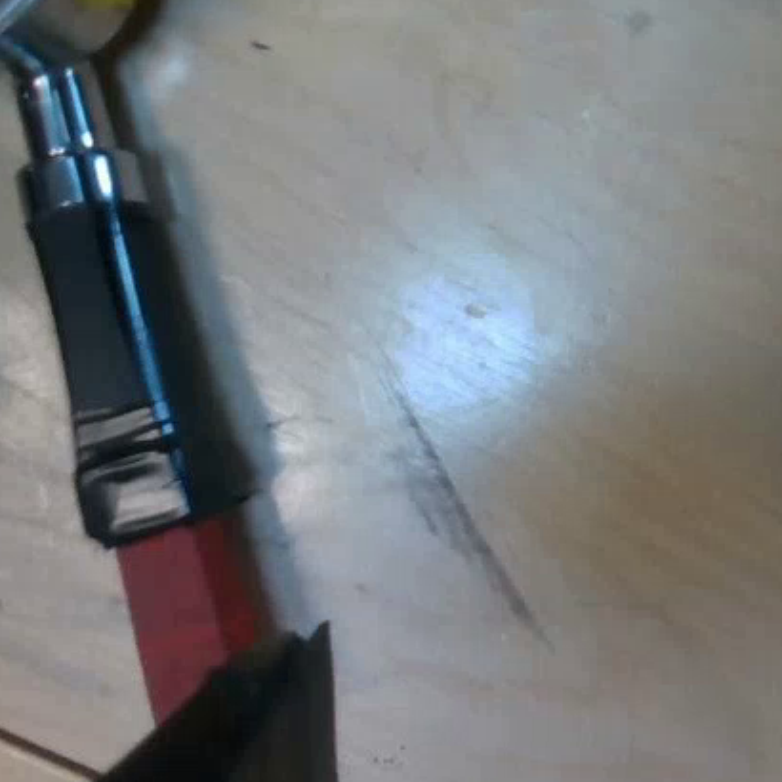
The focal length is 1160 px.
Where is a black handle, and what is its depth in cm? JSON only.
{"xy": [157, 468], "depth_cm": 25.0}
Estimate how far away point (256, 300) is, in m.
0.268
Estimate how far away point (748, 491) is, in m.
0.266
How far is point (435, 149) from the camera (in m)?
0.261
